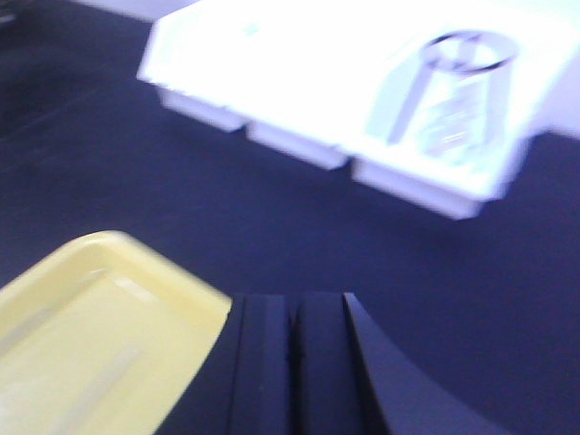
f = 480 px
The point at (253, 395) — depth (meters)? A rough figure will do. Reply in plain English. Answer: Roughly 0.08 m.
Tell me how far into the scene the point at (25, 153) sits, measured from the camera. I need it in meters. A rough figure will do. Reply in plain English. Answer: Roughly 0.62 m.
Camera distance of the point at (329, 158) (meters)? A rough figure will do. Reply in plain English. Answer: The camera is 0.55 m from the point at (329, 158).
